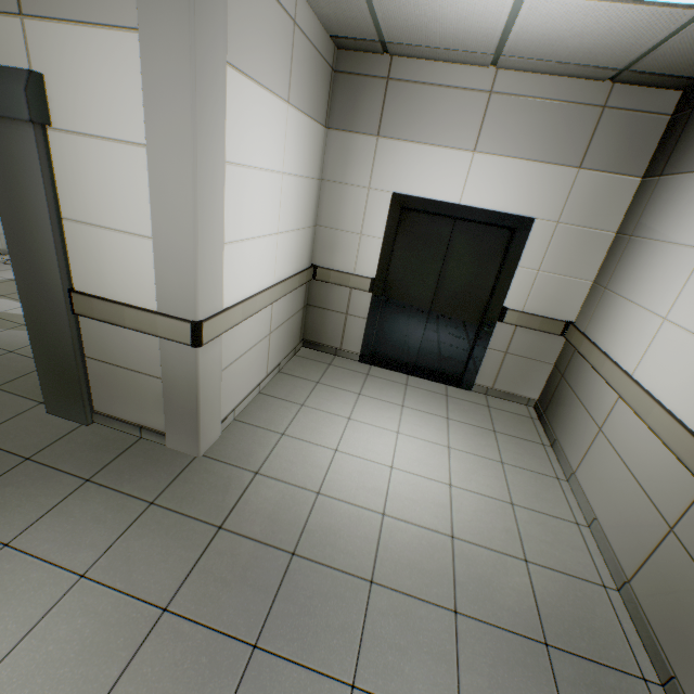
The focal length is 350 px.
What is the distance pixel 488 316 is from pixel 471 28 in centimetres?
258

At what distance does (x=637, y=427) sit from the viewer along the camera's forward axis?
8.22ft

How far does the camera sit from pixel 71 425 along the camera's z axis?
2799 mm

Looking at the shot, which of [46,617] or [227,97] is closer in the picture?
[46,617]

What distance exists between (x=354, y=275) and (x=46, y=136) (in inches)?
114

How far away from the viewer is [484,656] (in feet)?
5.98

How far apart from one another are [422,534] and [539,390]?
270cm

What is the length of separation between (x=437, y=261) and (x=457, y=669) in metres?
3.54

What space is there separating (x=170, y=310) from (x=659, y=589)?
3.39 m

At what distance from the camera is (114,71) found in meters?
1.81

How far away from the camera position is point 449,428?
11.9 feet

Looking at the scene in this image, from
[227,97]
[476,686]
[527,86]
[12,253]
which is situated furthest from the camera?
[527,86]

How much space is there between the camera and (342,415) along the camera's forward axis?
352cm

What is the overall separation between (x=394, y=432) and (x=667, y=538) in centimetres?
200

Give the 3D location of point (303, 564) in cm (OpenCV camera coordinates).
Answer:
(-27, 132, 210)

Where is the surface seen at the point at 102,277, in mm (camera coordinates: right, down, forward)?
(-1635, -468, 2320)

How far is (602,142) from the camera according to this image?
10.6 feet

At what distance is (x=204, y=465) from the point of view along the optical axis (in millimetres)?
2654

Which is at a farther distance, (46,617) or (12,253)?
(12,253)

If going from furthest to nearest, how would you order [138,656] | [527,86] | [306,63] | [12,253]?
[527,86], [306,63], [12,253], [138,656]

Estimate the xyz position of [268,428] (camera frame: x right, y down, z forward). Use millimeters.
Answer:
(-715, 745, 3156)

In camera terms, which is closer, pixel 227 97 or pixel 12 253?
pixel 227 97

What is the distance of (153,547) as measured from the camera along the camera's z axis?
205 cm
